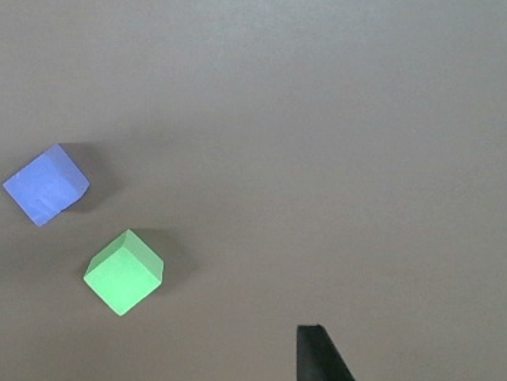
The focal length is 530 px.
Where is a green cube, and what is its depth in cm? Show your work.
Position in the image: (122, 271)
Edges: (99, 298), (149, 248)
Apparent span = sqrt((149 - 99)**2 + (298 - 248)**2) = 71 px
True span ~ 7.5 cm
Depth = focal length * true span / apparent span = 530 * 7.5 / 71 = 56.0 cm
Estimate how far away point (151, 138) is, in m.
0.60
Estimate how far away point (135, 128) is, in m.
0.60
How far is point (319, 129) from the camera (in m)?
0.59
